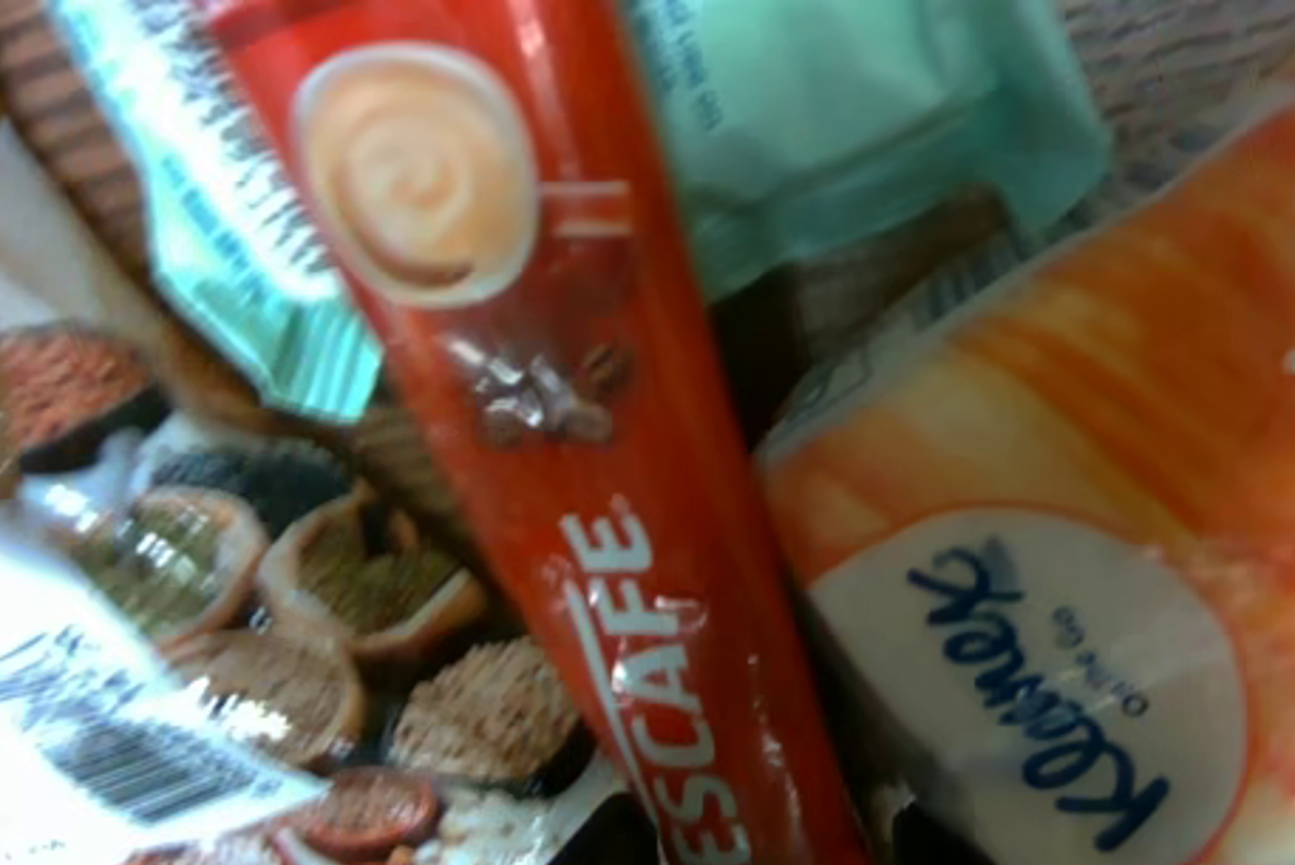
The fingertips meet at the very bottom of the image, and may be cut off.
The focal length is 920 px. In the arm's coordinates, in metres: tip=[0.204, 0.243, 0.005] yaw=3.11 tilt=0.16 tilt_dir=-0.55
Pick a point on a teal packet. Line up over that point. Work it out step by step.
Teal packet: pixel (845, 109)
Where the gripper would land: (784, 844)
Offset right in the picture ≈ 0.004 m
Offset up in the picture ≈ 0.069 m
Picture right, in the arm's axes = (cos(yaw), sin(yaw)) = (cos(3.11), sin(3.11)) = (-1.000, 0.032)
Picture up, in the arm's axes = (-sin(yaw), cos(yaw)) = (-0.032, -1.000)
Move = offset right × picture right + offset up × picture up = 0.004 × (-1.000, 0.032) + 0.069 × (-0.032, -1.000) = (-0.006, -0.069) m
Goal = tip + move = (0.204, 0.243) + (-0.006, -0.069) = (0.198, 0.174) m
Distance to move = √((-0.006)² + (-0.069)²) = 0.069 m
Lined up before the move (within 0.02 m)? 0.069 ≥ 0.02, so no
